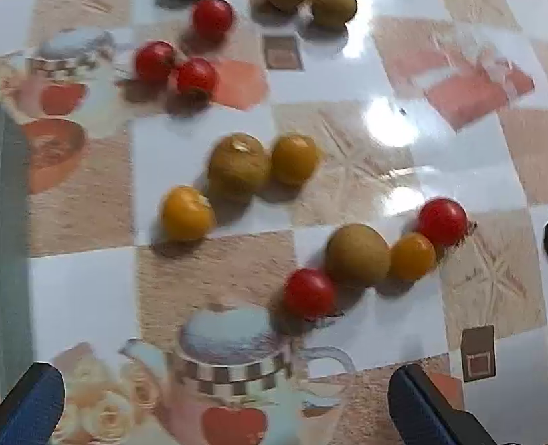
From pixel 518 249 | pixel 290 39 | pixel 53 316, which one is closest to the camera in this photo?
pixel 53 316

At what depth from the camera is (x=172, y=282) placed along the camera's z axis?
16.5 centimetres

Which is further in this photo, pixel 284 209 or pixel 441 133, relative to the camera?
pixel 441 133

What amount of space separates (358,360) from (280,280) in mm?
47

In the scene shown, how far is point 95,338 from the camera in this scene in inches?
6.08

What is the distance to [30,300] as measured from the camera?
0.499 ft

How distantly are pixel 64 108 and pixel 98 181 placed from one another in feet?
0.158

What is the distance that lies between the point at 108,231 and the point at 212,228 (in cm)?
4.6

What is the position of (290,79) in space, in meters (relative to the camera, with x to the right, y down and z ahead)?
(0.010, -0.072, 0.201)

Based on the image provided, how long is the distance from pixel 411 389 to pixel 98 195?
148 millimetres

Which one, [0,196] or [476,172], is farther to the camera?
[476,172]

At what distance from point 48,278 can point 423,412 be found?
15.4cm

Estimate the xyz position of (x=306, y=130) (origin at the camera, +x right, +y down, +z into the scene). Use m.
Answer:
(0.016, -0.044, 0.193)

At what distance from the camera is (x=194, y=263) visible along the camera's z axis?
6.63 inches

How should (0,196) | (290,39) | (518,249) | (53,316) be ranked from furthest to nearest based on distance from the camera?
(290,39) > (518,249) > (53,316) > (0,196)

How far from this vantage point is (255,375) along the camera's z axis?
6.22 inches

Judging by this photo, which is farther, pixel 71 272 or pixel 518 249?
pixel 518 249

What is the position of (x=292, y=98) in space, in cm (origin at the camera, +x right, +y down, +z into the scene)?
(1.0, -6.1, 19.7)

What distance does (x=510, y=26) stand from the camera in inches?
9.42

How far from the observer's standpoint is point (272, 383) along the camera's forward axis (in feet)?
0.518

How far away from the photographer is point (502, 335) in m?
0.174

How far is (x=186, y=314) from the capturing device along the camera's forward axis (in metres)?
0.162

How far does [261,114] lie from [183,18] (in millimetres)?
78
